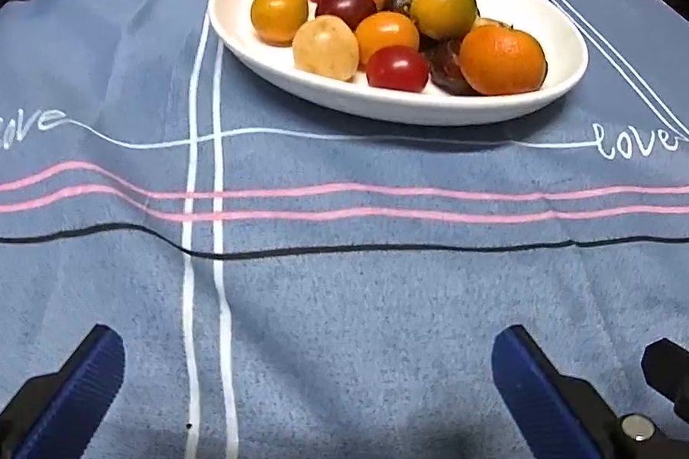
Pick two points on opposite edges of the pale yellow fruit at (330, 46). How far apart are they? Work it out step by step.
Real span ≈ 3.7 cm
Edge pixels: (293, 38), (359, 53)
Span in pixels = √((359 − 293)² + (53 − 38)²) = 68 px
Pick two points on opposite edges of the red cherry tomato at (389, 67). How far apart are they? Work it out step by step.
Real span ≈ 3.3 cm
Edge pixels: (365, 65), (428, 71)
Span in pixels = √((428 − 365)² + (71 − 65)²) = 63 px
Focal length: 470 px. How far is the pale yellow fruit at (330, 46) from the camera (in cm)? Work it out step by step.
Depth = focal length × real span / span in pixels = 470 × 3.7 / 68 = 25.6 cm
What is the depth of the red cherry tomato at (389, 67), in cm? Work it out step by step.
Depth = focal length × real span / span in pixels = 470 × 3.3 / 63 = 24.6 cm
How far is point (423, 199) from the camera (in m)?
0.209
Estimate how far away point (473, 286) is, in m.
0.177
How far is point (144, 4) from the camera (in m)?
0.348
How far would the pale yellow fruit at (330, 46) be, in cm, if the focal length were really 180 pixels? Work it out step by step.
Depth = focal length × real span / span in pixels = 180 × 3.7 / 68 = 9.8 cm
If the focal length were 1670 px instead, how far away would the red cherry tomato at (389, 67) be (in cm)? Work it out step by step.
Depth = focal length × real span / span in pixels = 1670 × 3.3 / 63 = 87.5 cm
